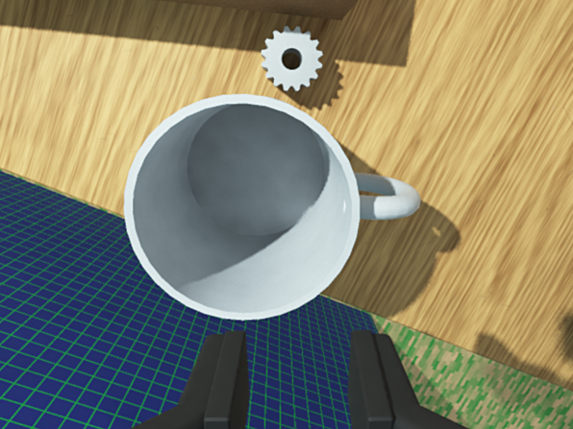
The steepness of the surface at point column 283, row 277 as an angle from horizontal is 90°.
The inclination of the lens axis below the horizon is 74°.
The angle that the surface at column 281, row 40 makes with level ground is 0°.
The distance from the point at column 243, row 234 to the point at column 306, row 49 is 5 inches.
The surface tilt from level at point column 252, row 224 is 0°.
